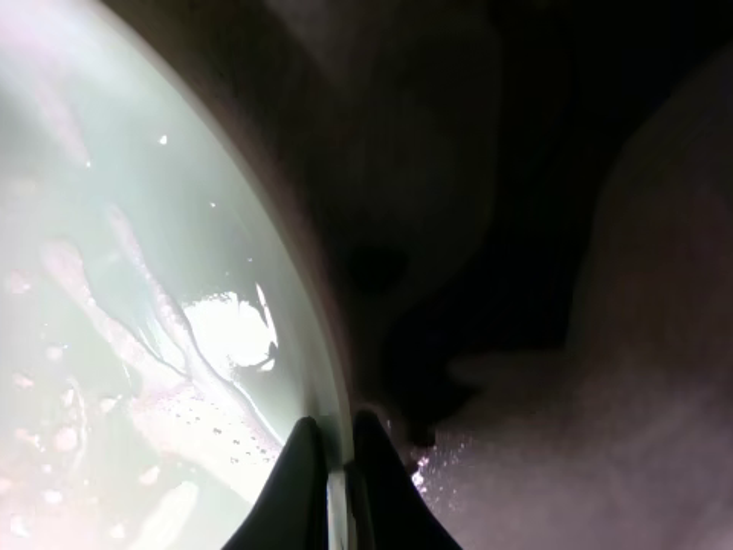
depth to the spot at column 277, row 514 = 60 mm
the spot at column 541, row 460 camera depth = 93 mm
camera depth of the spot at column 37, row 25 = 79 mm
